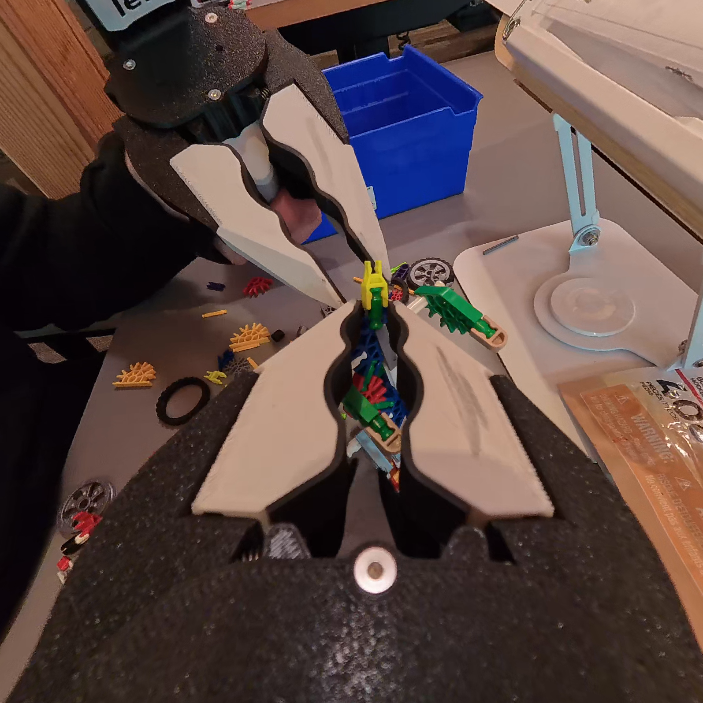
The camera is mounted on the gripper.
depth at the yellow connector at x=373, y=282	144 millimetres
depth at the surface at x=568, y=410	240 millimetres
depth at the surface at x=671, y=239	306 millimetres
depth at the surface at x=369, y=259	150 millimetres
